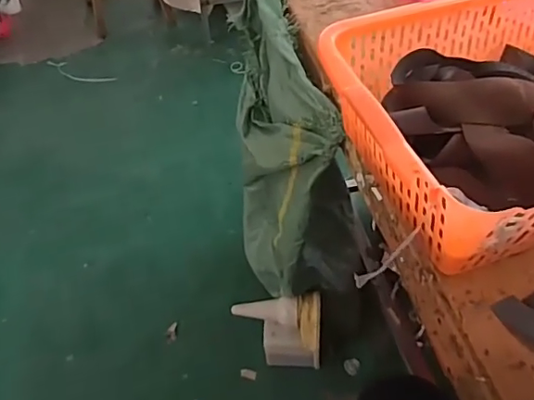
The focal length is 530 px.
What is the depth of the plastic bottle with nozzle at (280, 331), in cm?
114.2
